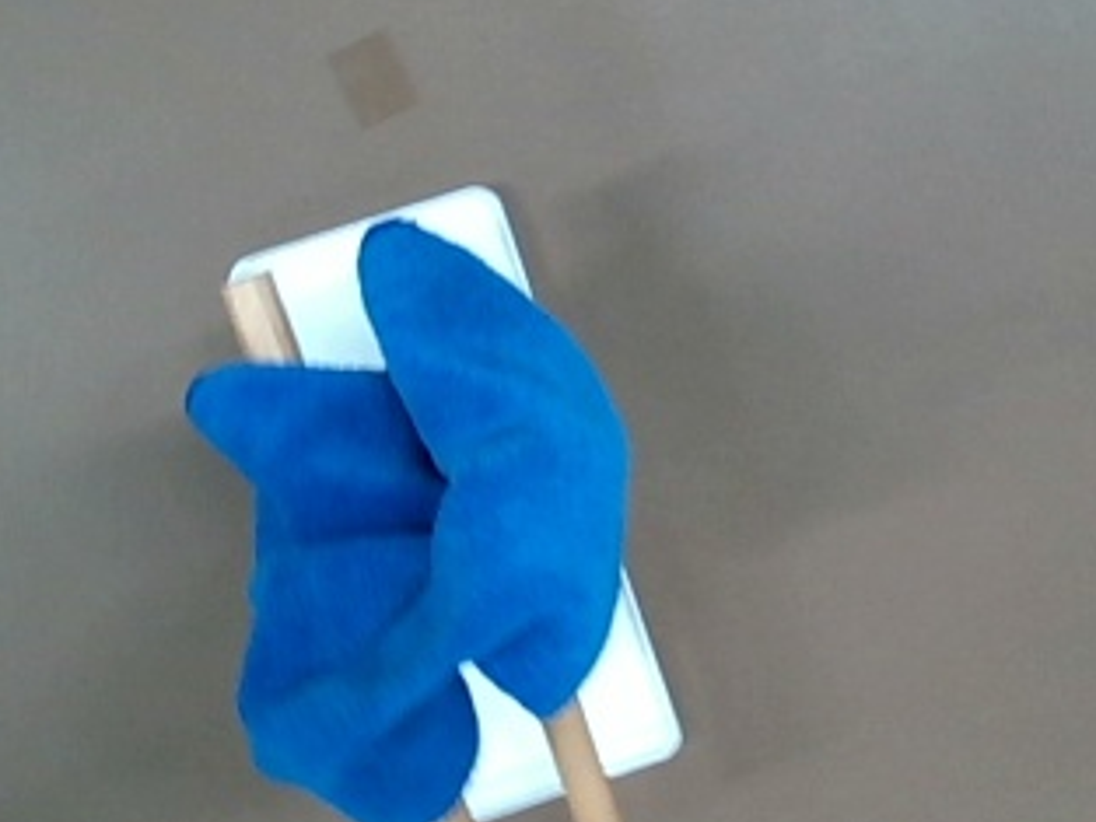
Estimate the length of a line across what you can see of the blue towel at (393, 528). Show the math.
Actual size: about 12.8 cm
Edge pixels: (244, 365), (558, 709)
Size in the image = sqrt((558 - 244)^2 + (709 - 365)^2) = 466 px
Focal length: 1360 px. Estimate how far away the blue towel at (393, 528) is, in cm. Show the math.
Depth = focal length * actual size / size in the image = 1360 * 12.8 / 466 = 37.4 cm
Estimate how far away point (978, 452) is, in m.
0.549
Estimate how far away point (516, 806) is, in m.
0.551
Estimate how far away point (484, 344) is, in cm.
38.9
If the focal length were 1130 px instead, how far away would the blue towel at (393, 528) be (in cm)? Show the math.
Depth = focal length * actual size / size in the image = 1130 * 12.8 / 466 = 31.0 cm
